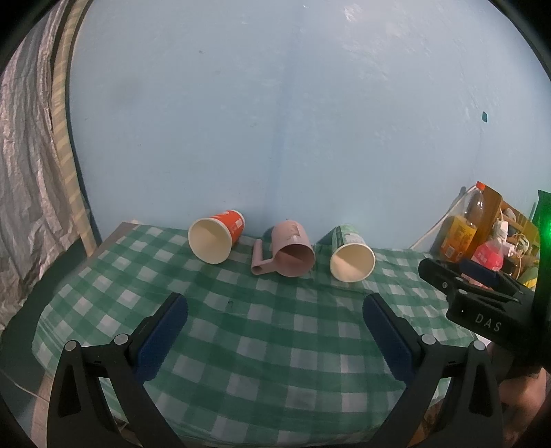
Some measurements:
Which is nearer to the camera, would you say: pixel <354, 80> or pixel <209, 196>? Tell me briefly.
Pixel <354, 80>, by the look of it.
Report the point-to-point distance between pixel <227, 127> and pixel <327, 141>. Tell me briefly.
Best guess: 19.9 centimeters.
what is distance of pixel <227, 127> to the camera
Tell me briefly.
Somewhere near 36.7 centimeters.
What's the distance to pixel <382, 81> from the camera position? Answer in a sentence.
The depth is 30.9 centimeters.
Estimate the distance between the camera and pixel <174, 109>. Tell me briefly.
Close to 33.7 centimeters.
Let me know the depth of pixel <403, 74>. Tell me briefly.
About 29.1 centimeters from the camera.
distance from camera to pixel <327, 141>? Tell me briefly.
38.5 centimeters, roughly.
